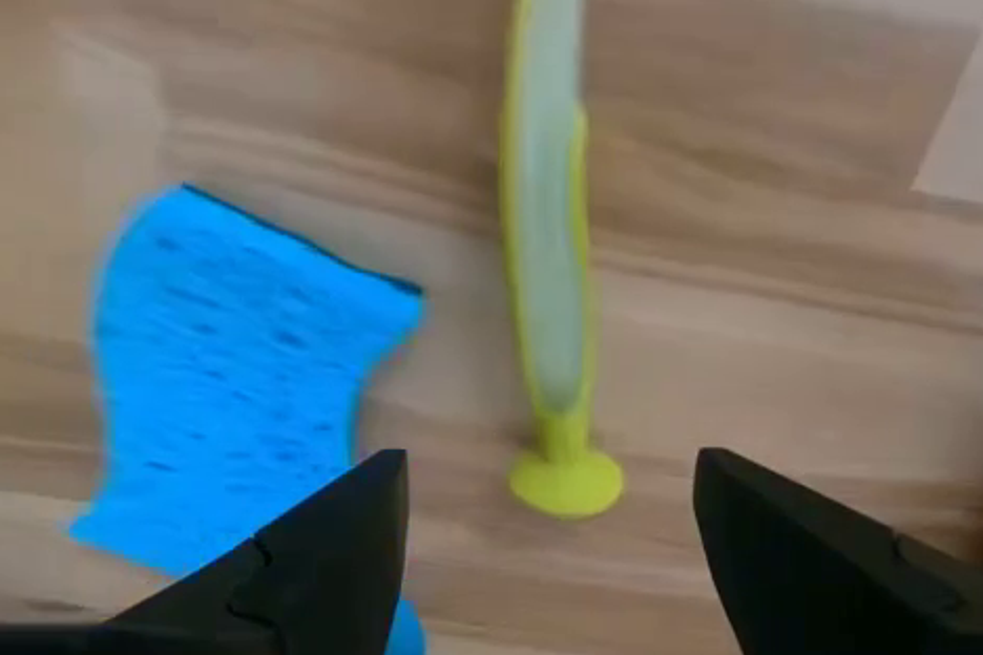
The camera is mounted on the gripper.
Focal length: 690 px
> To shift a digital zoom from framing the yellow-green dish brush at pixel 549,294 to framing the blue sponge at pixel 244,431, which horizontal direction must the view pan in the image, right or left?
Left.
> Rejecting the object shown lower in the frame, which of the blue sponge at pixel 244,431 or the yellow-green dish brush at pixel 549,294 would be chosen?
The yellow-green dish brush.
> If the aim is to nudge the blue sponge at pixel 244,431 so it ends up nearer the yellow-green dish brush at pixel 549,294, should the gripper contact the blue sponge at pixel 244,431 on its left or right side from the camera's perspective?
Left.
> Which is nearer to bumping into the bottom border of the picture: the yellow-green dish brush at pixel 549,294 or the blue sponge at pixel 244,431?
The blue sponge.
